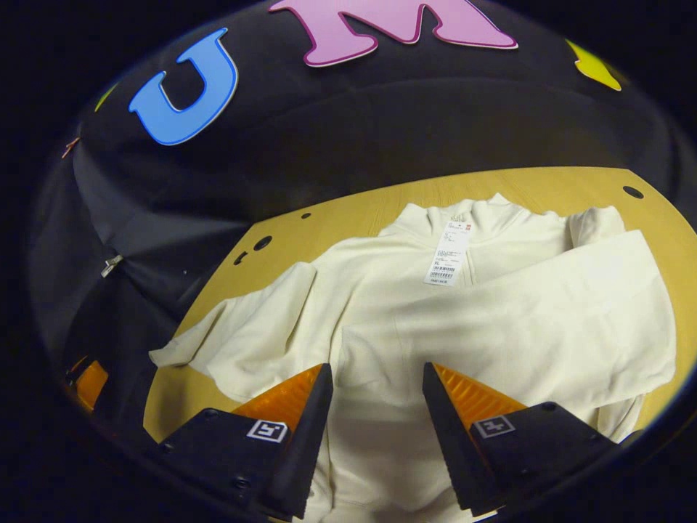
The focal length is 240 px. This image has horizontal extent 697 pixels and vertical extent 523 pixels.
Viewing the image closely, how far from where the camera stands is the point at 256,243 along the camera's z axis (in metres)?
0.547

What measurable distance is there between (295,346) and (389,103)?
0.435 metres

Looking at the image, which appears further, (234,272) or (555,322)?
(234,272)

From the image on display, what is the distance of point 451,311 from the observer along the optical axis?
0.664ft

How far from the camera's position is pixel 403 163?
41.8cm

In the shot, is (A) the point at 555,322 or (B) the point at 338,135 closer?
(A) the point at 555,322

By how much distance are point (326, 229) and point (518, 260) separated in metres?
0.345

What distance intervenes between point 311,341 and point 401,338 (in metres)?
0.105

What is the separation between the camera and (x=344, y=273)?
0.318 metres

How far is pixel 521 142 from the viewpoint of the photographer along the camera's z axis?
301 mm

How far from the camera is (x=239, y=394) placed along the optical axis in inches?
7.44

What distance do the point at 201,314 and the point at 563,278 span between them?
1.981ft

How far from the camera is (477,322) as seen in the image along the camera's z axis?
180 mm

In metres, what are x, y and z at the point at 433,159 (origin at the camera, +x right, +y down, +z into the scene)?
(0.164, -0.232, 0.399)

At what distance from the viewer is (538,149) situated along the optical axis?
0.298 m

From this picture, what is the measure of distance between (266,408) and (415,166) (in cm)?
48.4

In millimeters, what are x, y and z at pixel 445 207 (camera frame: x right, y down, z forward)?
(155, -101, 343)

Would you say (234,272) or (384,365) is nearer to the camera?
(384,365)

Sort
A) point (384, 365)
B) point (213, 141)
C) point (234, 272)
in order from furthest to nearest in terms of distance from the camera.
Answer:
1. point (234, 272)
2. point (213, 141)
3. point (384, 365)

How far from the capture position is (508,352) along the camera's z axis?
144 millimetres

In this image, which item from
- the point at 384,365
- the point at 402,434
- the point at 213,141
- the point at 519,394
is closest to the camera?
the point at 519,394

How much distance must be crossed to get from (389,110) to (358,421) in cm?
47.8

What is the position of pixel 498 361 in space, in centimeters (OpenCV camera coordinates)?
(12.0, 9.2, 14.3)
